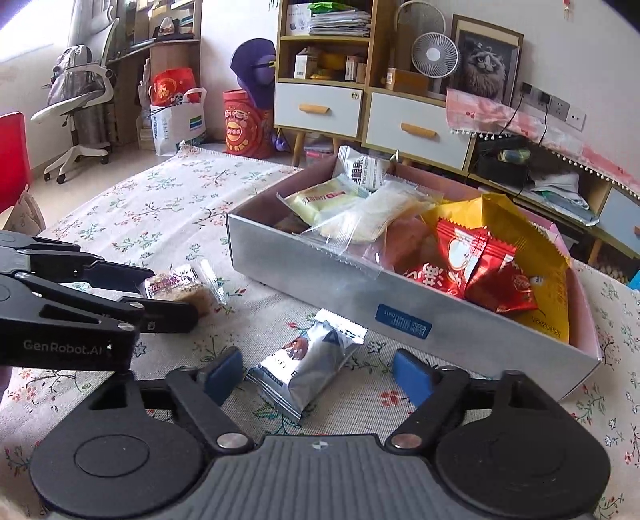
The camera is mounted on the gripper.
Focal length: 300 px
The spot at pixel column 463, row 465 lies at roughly 4.4 centimeters from the camera.
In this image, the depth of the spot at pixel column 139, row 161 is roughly 138.6 centimeters.
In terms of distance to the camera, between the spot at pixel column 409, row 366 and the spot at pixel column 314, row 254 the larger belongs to the spot at pixel column 314, row 254.
